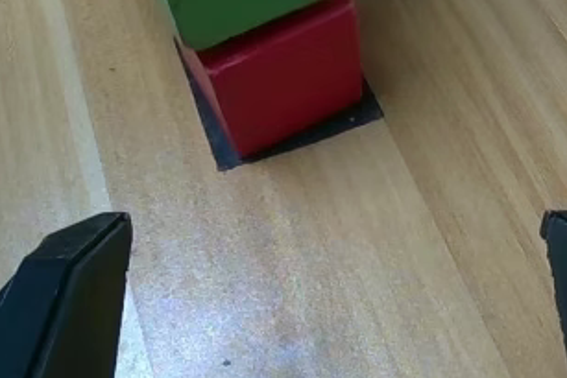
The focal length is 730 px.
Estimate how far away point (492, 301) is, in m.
0.175
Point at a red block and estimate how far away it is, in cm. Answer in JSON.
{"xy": [285, 76], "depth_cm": 18.4}
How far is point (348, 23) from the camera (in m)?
0.178
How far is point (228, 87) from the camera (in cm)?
17.8
